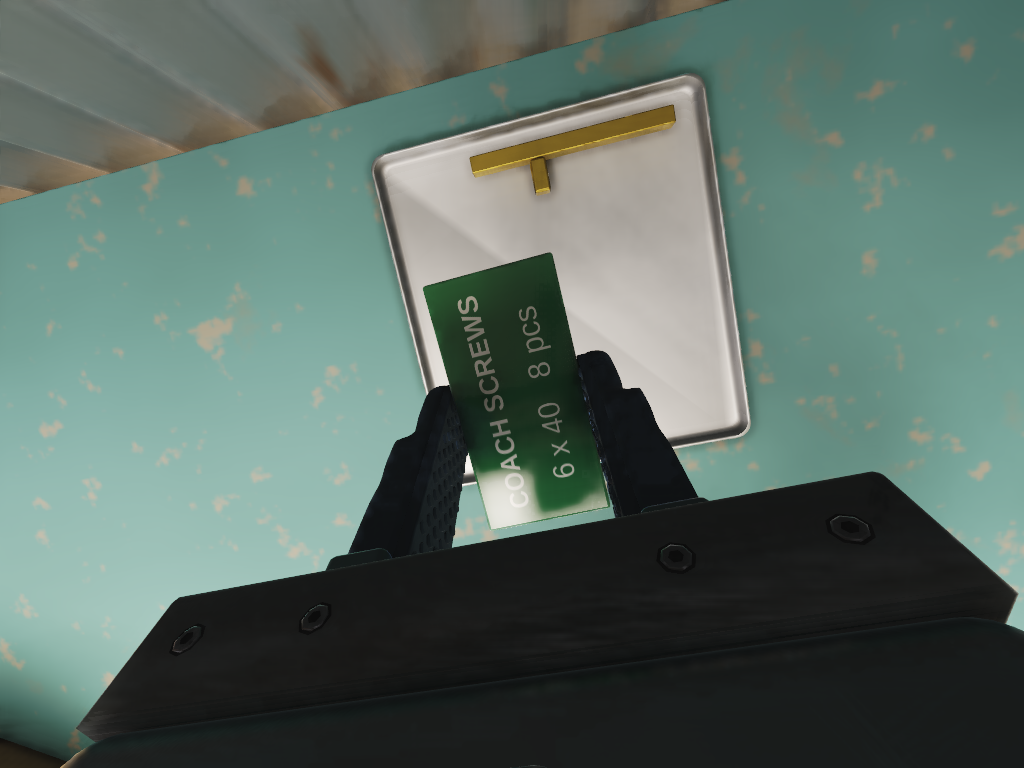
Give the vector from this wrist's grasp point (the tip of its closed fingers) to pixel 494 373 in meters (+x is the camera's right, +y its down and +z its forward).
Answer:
(-0.009, -0.007, -0.013)

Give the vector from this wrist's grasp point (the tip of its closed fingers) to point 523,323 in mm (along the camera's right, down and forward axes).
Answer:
(0, -22, -16)

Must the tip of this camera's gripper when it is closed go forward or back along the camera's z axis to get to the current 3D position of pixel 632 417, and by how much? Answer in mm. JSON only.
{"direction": "back", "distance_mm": 47}

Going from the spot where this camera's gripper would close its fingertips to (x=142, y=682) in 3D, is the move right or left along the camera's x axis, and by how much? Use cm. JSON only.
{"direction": "left", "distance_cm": 5.4}

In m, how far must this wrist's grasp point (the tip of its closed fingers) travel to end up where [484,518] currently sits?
0.264

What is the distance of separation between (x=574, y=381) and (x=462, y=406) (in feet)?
0.122

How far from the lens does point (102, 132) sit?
35.3 centimetres

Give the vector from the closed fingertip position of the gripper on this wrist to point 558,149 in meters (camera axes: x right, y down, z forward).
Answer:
(0.031, -0.174, 0.165)

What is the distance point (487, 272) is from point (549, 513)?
0.081 meters

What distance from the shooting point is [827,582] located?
0.048 m

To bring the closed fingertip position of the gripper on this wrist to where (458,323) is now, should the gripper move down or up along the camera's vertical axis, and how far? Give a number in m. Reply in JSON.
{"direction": "up", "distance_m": 0.022}

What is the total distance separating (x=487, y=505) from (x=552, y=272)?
0.260 feet

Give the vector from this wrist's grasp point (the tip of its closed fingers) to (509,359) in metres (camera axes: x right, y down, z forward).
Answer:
(-0.004, -0.011, -0.014)

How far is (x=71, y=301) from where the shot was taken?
38.2 cm

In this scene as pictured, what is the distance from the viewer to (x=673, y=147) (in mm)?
324

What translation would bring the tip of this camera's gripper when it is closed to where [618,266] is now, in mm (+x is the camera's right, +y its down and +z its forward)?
(80, -95, 188)

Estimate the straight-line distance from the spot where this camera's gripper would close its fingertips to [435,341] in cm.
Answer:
22.3

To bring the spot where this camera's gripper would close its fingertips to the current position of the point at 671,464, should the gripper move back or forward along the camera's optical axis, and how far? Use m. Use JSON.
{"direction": "back", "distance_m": 0.065}

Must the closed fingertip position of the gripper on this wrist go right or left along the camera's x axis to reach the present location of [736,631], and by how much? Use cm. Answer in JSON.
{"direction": "right", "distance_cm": 2.1}

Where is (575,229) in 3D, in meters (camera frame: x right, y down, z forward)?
(0.049, -0.120, 0.339)
